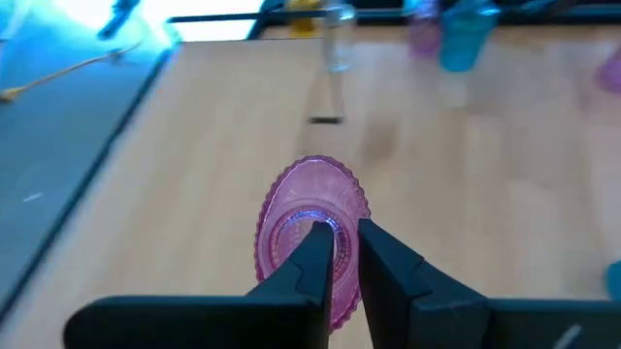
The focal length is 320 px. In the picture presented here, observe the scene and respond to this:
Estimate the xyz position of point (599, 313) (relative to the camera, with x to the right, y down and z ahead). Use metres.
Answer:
(0.032, 0.015, 0.035)

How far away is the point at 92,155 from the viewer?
1642mm

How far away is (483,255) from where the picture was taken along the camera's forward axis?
0.345m

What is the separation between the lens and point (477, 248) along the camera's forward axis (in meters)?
0.349

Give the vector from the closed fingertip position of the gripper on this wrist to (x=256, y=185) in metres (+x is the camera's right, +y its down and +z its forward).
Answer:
(-0.059, -0.012, 0.160)

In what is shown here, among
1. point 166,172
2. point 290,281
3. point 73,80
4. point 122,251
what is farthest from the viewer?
point 73,80

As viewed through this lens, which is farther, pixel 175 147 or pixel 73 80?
pixel 73 80

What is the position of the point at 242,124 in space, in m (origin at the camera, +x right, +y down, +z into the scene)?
(-0.070, -0.052, 0.308)

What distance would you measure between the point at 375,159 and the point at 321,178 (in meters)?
0.334

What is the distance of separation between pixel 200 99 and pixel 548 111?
451 mm

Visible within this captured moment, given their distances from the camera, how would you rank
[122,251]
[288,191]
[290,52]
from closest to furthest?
[288,191], [122,251], [290,52]

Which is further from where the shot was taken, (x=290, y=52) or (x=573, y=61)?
(x=573, y=61)

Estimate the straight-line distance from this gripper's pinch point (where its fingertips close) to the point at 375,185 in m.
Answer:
0.309

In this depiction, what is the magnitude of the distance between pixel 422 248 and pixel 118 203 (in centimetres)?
31.6

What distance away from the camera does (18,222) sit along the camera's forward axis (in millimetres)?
1490

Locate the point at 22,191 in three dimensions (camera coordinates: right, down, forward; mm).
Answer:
(-1490, 70, 1594)

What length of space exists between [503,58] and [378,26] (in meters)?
0.216

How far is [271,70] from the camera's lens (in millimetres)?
341

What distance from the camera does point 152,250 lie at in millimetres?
252

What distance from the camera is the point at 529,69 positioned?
467mm

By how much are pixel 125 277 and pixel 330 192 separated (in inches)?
8.55

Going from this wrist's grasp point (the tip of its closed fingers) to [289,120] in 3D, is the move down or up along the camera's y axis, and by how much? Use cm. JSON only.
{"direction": "up", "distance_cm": 7.4}

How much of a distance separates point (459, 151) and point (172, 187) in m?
0.350

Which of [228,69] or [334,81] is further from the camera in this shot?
[334,81]

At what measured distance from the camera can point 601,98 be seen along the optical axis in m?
0.422

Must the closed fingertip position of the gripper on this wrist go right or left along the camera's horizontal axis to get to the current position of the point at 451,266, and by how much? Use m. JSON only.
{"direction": "right", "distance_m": 0.142}

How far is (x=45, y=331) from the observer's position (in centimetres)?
22.9
